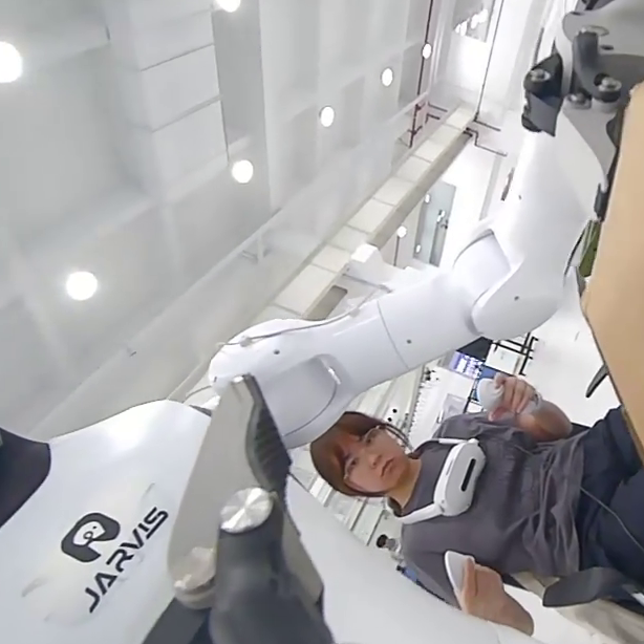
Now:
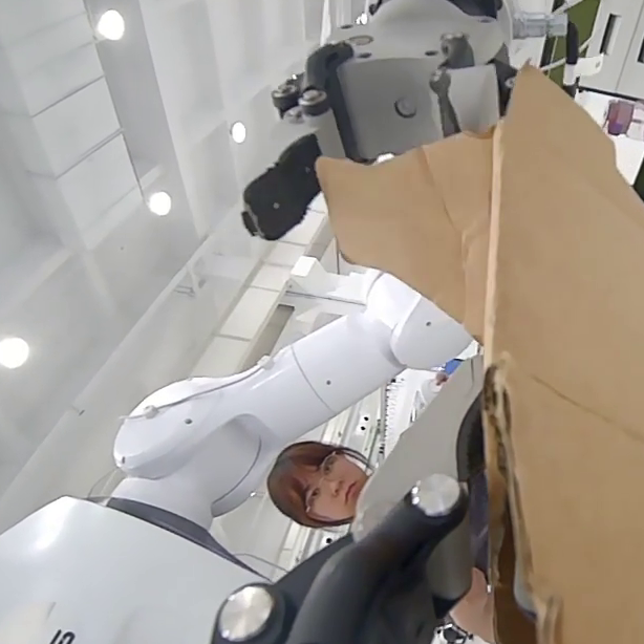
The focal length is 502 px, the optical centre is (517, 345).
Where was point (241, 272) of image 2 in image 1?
[305, 248]
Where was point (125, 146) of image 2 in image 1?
[221, 112]
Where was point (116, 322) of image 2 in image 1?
[181, 274]
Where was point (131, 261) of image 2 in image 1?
[206, 220]
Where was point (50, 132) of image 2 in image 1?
[155, 87]
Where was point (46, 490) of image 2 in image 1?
[85, 419]
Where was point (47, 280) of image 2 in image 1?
[126, 223]
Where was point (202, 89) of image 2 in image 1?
[301, 71]
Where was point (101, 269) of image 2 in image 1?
[177, 222]
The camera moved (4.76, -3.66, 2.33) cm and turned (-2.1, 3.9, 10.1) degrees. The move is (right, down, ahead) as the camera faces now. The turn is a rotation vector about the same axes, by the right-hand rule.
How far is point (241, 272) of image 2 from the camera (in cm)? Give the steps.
In image 1: (305, 248)
Lens distortion: small
Corrected for the turn = (305, 248) rotated by (2.1, -3.9, -10.1) degrees = (246, 269)
Parallax in x = 246 - 241 = 5 px, too small to triangulate
Depth by eye ≈ 575.7 cm
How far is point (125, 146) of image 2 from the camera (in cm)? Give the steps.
In image 1: (221, 112)
Lens distortion: too large to triangulate
Depth by eye ≈ 443.6 cm
